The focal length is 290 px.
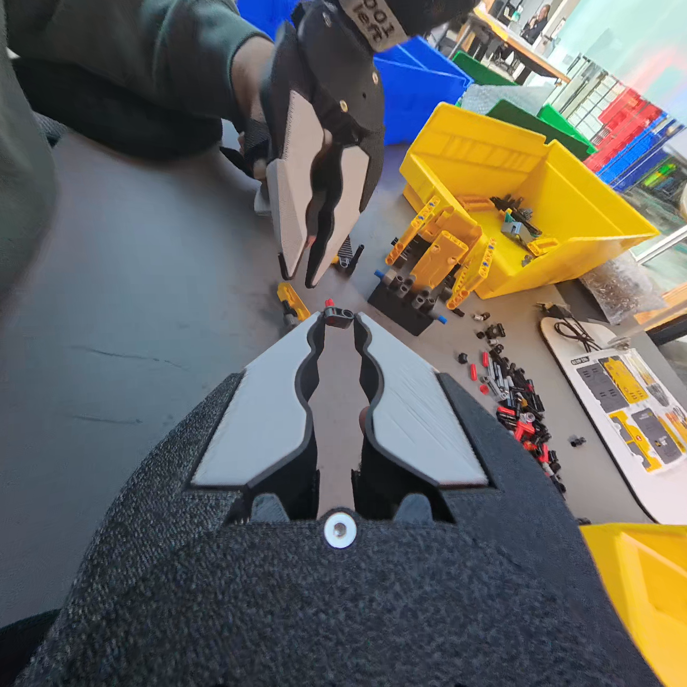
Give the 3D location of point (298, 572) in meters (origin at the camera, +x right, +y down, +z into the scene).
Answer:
(-0.007, 0.037, 0.046)

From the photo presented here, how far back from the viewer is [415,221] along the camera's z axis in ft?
0.73

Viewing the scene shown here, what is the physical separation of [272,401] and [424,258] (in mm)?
186

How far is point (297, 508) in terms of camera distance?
0.518 ft

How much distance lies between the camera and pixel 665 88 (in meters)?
3.12

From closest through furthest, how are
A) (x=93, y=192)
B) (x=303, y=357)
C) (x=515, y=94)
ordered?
(x=303, y=357) < (x=93, y=192) < (x=515, y=94)

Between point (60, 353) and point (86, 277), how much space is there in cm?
5.4

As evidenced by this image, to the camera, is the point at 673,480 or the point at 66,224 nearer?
the point at 66,224

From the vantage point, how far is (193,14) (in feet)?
0.67

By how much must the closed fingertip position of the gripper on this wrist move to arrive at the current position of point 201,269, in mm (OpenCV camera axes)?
(-106, -41, 62)

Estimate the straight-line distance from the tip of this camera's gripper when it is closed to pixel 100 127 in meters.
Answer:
0.27

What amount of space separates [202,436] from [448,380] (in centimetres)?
7.3

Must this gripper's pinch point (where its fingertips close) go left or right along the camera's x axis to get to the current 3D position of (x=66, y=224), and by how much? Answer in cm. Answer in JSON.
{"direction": "left", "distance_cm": 18.6}

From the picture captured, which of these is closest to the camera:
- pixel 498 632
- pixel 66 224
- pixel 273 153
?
pixel 498 632

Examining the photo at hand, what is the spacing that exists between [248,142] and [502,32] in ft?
10.97

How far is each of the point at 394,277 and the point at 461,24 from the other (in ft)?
14.38

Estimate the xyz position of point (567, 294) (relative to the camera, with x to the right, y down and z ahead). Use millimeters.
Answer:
(333, -73, 429)

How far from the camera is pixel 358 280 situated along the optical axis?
0.897 feet

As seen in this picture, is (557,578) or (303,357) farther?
(303,357)

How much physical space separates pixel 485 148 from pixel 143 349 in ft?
1.56

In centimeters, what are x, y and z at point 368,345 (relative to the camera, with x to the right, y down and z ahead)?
(1.0, 0.1, 10.9)

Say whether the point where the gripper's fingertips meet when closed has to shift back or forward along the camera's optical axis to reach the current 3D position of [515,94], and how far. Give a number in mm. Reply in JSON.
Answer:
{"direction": "forward", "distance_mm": 325}

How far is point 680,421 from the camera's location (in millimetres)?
352

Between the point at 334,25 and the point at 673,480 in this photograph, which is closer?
the point at 334,25

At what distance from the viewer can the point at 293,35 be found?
0.16 m

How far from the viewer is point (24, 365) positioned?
14.6 centimetres

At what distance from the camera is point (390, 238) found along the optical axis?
0.33 metres
